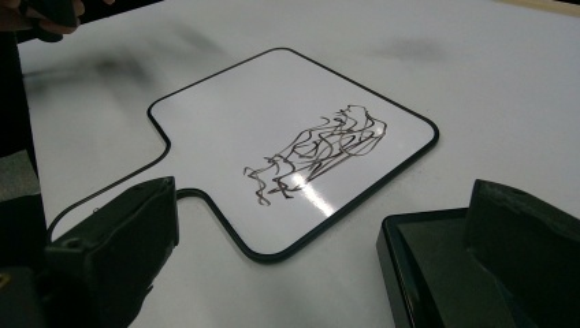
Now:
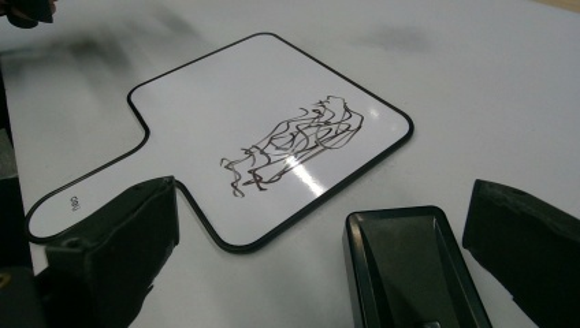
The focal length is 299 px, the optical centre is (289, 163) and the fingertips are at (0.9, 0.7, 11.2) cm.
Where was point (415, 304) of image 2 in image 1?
[466, 308]
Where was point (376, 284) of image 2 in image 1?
[422, 289]
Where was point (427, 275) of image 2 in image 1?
[476, 278]
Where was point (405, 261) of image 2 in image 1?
[451, 264]
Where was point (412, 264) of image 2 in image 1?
[458, 267]
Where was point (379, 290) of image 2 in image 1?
[425, 295]
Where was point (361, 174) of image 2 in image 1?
[389, 180]
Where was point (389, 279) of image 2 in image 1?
[435, 283]
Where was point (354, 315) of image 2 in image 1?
[397, 322]
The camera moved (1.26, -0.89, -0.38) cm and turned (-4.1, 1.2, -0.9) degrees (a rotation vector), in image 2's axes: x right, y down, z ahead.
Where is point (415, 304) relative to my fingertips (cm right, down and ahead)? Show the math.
Match in image 1: (466, 308)
Lens distortion: small
With the camera's turn undone = (466, 308) rotated by (4.1, -1.2, 0.9) degrees = (450, 283)
Shift in x = 450 - 415 = 35 px
Pixels from centre = 450 - 289 = 161 px
Depth = (focal length × move right - pixels from centre × move ahead) / shift = (299 × 1.26 - 161 × (-0.38)) / 35 = (376.74 - (-61.18)) / 35 = 437.92 / 35 = 12.5 cm
Right of the camera = (x - centre x) × depth / focal length = (415 - 289) × 12.5 / 299 = 5.3 cm
Down from the camera = (y - centre y) × depth / focal length = (304 - 163) × 12.5 / 299 = 5.9 cm
From the fingertips = (right, down, depth) - fingertips = (5.3, 5.9, 12.5) - (0.9, 0.7, 11.2) = (4.4, 5.2, 1.3) cm
Between the fingers? no
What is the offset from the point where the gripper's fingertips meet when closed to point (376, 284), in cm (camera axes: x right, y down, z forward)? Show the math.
Match in image 1: (422, 289)
Lens distortion: small
With the camera's turn undone = (422, 289) rotated by (4.1, -1.2, 0.9) degrees = (409, 265)
Shift in x = 409 - 376 = 33 px
Pixels from centre = 409 - 289 = 120 px
Depth = (focal length × move right - pixels from centre × move ahead) / shift = (299 × 1.26 - 120 × (-0.38)) / 33 = (376.74 - (-45.6)) / 33 = 422.34 / 33 = 12.8 cm
Right of the camera = (x - centre x) × depth / focal length = (376 - 289) × 12.8 / 299 = 3.7 cm
Down from the camera = (y - centre y) × depth / focal length = (284 - 163) × 12.8 / 299 = 5.2 cm
From the fingertips = (right, down, depth) - fingertips = (3.7, 5.2, 12.8) - (0.9, 0.7, 11.2) = (2.8, 4.5, 1.6) cm
Between the fingers? no
